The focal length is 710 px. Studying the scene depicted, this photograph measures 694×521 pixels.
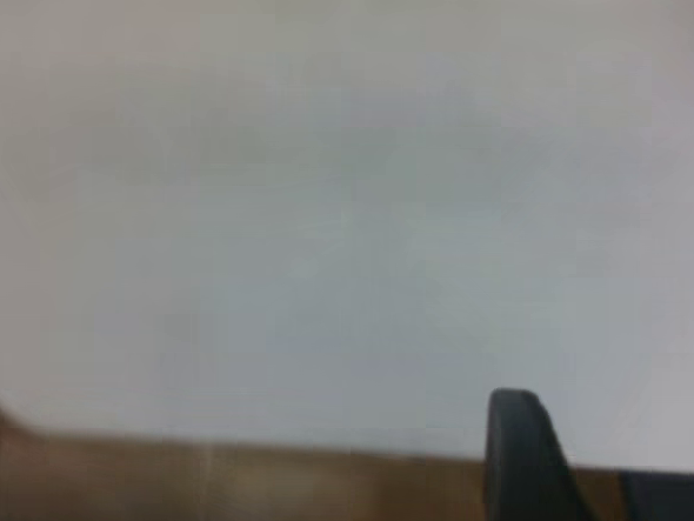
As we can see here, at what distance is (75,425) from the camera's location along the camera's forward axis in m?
0.386

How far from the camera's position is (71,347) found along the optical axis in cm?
39.5

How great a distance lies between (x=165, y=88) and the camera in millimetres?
430

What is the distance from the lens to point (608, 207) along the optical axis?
430 millimetres

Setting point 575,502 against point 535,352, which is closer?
point 575,502

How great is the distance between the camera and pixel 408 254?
41.7 centimetres

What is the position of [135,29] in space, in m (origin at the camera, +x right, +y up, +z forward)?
(-0.127, 0.139, 0.436)

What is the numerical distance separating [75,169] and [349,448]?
0.223 meters

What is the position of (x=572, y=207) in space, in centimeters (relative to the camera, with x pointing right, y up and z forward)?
(13.4, 3.2, 42.9)

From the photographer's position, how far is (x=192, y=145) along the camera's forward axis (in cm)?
42.4

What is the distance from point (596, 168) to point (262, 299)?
21.5 centimetres

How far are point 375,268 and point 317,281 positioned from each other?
0.035 meters

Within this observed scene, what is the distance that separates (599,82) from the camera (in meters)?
0.446

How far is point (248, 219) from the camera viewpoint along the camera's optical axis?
0.416 metres

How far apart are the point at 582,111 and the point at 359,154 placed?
0.460ft

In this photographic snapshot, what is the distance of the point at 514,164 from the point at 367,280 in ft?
0.376

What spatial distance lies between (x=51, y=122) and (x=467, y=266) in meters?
0.257

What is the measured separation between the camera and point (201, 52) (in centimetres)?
43.5

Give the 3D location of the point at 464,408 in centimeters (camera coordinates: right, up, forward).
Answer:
(6.5, -8.3, 39.9)
